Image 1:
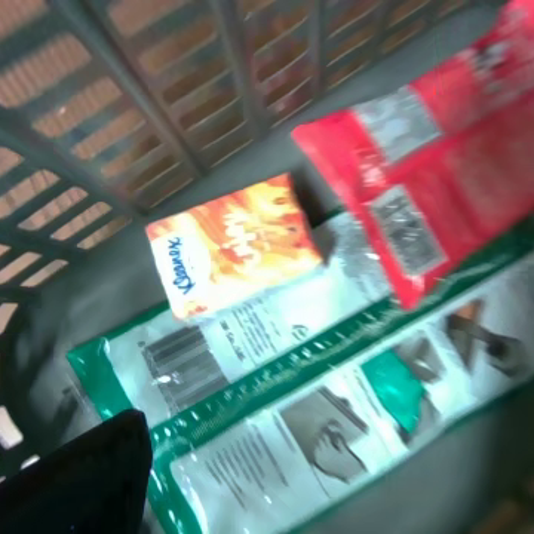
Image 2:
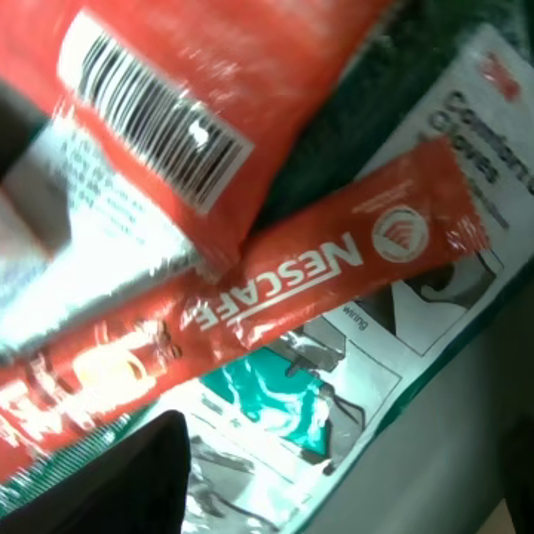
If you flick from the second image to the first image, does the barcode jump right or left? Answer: Right.
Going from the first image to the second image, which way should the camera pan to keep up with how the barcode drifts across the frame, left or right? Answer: Left.
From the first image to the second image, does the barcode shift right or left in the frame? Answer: Left.
